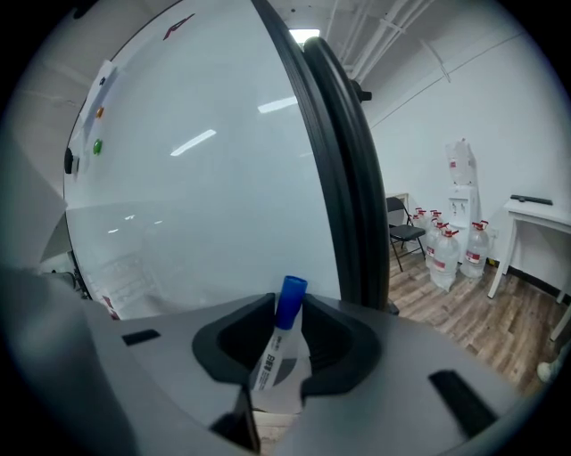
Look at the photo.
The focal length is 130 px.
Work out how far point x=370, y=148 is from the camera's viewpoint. 0.070 m
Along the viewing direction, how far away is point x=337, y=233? 0.093 m
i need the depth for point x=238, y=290 0.105 m
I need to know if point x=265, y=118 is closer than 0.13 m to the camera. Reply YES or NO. YES
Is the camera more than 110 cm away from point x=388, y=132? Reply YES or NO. YES
